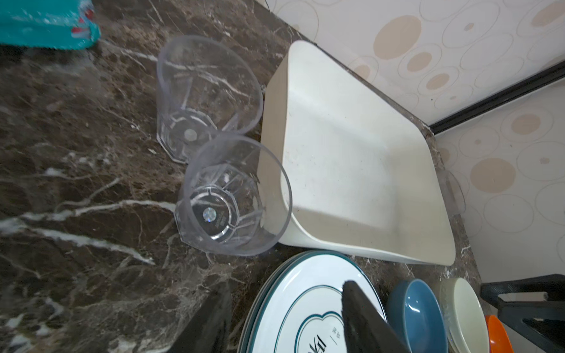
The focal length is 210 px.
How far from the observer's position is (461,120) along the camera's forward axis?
734 millimetres

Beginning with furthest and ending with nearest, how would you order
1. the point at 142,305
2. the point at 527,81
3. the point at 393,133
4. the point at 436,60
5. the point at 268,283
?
the point at 527,81, the point at 436,60, the point at 393,133, the point at 268,283, the point at 142,305

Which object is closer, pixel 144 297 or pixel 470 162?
pixel 144 297

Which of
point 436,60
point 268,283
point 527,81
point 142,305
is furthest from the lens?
point 527,81

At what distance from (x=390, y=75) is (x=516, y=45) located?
0.287 m

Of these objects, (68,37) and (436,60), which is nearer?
(68,37)

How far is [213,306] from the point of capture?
0.257 ft

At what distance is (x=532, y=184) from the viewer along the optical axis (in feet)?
1.922

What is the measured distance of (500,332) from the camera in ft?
1.411

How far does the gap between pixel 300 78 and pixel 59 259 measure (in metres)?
0.331

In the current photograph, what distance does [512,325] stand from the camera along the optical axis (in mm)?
200

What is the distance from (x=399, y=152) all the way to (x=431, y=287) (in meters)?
0.264

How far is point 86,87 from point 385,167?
1.592 feet

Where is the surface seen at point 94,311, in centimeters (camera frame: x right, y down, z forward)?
(-13.7, 9.1, 15.9)

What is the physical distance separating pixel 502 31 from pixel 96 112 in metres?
0.793

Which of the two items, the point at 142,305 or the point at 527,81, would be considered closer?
the point at 142,305

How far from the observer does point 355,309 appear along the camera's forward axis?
0.257ft

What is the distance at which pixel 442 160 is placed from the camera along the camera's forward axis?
779mm

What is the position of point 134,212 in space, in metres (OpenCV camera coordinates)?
(-0.130, 0.029, 0.190)

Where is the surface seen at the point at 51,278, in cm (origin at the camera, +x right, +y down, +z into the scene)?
(-16.0, 6.6, 15.2)

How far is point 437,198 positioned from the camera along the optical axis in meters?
0.393

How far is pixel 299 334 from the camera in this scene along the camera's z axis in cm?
22.7

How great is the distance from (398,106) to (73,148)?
2.417 ft
